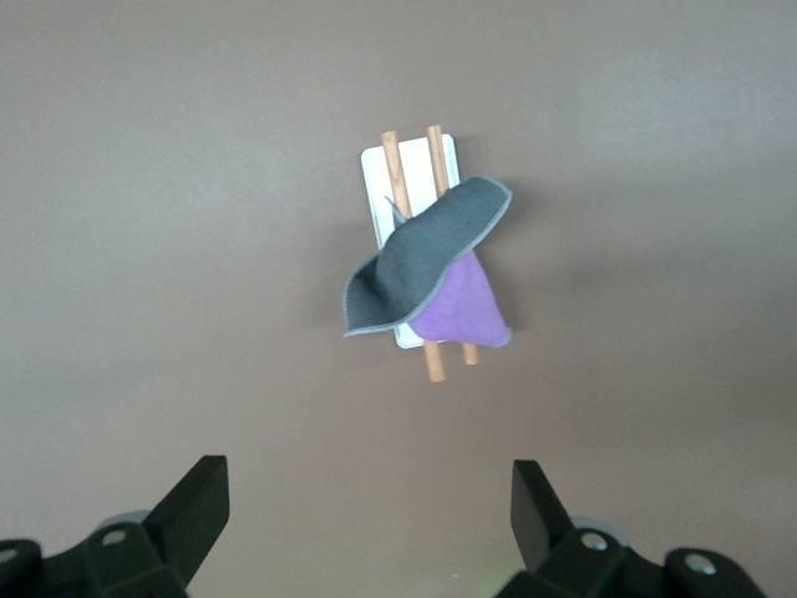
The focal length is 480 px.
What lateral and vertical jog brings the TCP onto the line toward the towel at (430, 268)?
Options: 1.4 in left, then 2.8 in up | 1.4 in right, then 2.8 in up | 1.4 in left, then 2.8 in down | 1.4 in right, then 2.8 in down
1.4 in right, then 2.8 in up

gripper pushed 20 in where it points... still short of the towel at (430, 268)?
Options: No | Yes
No

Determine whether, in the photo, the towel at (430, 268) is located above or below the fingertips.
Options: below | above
above

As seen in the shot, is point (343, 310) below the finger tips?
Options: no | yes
no

